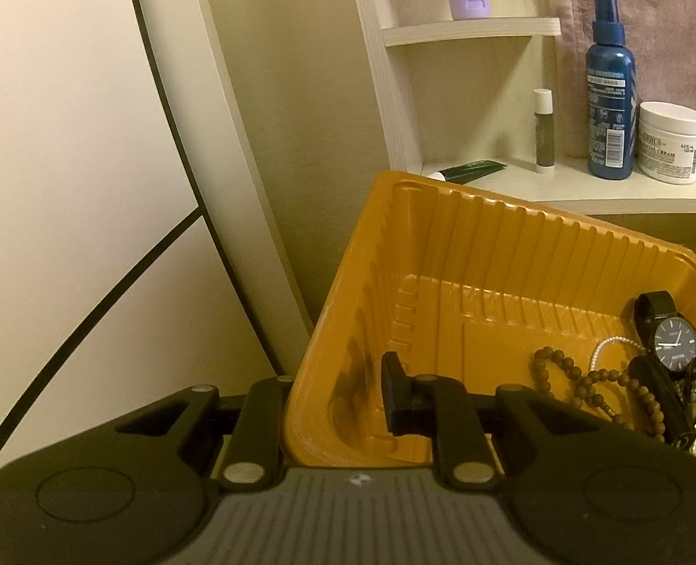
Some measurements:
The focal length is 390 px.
Input: Order the orange tray near (475, 227) and the surface at (225, 211) by distance to the camera: which is closest?
Output: The orange tray near (475, 227), I think.
Input: Which one is closer up, the surface at (184, 248) or the black-strapped watch near (672, 340)?
Output: The closer one is the black-strapped watch near (672, 340).
Input: The surface at (308, 387) closer than 0.048 meters to the lens?
Output: no
Input: i need the depth for the surface at (655, 303)
Output: Roughly 0.216 meters.
